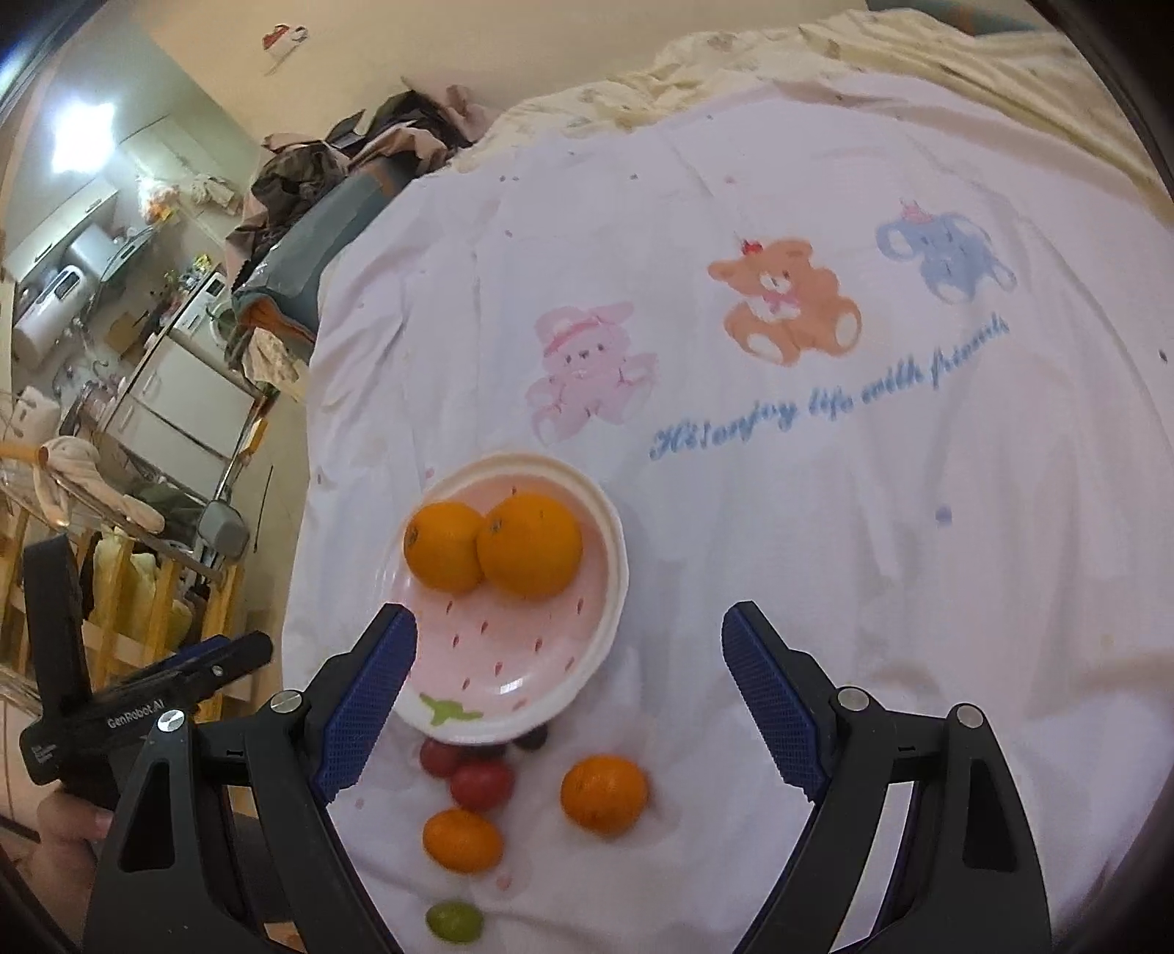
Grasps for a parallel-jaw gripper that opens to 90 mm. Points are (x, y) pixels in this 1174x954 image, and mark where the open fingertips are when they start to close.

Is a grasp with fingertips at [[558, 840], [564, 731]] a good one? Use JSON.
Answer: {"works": false, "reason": "slips"}

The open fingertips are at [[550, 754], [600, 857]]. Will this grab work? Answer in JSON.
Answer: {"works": false, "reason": "slips"}

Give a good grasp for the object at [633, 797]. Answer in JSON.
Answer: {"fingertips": [[582, 739], [633, 846]]}

